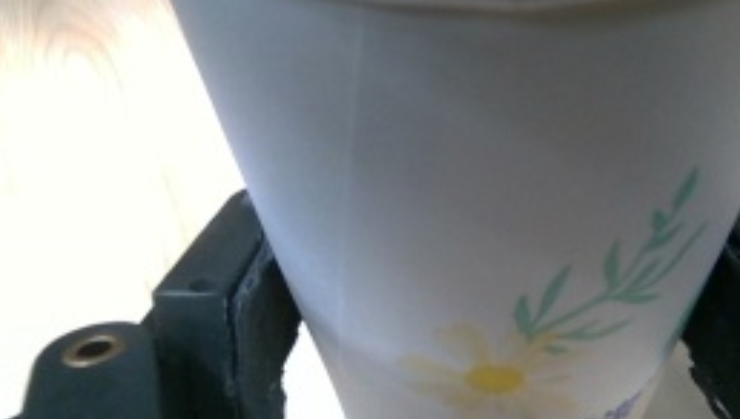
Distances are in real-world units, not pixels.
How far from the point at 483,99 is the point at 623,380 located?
46 millimetres

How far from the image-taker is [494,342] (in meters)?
0.06

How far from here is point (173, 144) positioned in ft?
0.80

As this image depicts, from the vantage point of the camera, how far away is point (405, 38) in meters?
0.04

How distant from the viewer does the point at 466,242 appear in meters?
0.05

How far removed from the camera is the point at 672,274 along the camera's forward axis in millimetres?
61

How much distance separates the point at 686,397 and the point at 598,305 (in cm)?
10.8

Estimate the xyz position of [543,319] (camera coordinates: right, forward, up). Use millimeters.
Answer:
(17, 61, -11)

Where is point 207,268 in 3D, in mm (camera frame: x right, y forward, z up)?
(-19, 76, -7)

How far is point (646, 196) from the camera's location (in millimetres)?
51

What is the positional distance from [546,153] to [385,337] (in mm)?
30

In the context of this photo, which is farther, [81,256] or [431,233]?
[81,256]

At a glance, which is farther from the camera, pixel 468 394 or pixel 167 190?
pixel 167 190

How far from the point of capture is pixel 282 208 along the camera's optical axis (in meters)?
0.06

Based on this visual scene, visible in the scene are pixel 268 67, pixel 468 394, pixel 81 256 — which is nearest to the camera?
pixel 268 67

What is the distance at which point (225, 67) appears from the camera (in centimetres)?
5.3

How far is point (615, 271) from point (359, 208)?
0.03 meters

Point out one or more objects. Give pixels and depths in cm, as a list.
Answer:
- lowest paper cup [497,259]: 5.5 cm
